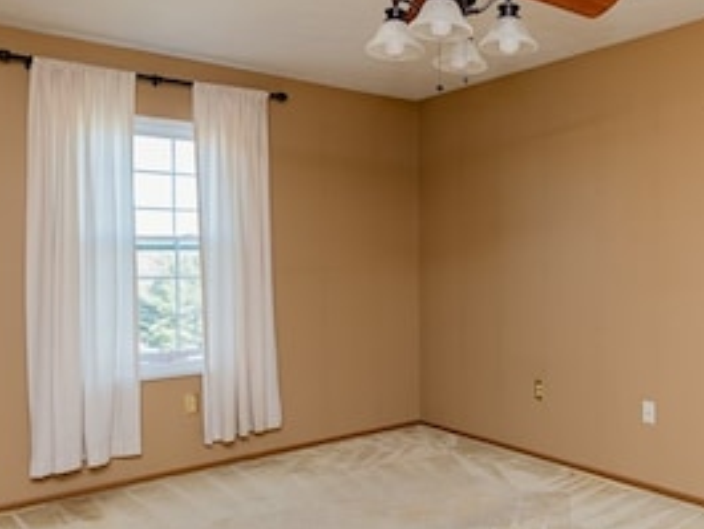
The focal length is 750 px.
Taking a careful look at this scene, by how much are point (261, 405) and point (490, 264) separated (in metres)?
1.67

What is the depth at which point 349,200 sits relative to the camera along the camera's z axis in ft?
17.2

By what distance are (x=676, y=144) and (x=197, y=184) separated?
274cm

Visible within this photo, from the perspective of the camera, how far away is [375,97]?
5.35 m

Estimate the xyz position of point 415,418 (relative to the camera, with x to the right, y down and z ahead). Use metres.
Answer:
(0.50, 1.13, 5.51)

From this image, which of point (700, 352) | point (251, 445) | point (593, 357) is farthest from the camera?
point (251, 445)

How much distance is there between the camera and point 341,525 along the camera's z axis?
3.59m

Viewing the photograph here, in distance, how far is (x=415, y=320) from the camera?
5.50 metres

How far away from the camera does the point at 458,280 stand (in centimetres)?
512

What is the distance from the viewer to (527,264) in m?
4.53

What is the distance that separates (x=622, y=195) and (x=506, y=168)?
97cm

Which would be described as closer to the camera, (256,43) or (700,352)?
(700,352)

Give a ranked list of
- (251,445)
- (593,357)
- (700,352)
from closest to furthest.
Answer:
1. (700,352)
2. (593,357)
3. (251,445)

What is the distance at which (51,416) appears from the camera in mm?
4249

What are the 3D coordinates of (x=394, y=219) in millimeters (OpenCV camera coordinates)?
(339, -326, 5432)

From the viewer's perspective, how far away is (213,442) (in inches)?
186

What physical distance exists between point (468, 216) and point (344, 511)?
7.01 ft

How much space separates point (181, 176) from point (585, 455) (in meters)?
2.88

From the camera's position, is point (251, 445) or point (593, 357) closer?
point (593, 357)

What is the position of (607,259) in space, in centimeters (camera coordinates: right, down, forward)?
(142, -3, 397)

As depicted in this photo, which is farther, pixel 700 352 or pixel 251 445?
pixel 251 445

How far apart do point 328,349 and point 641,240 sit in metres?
2.28

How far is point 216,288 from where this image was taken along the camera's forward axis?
4697 mm
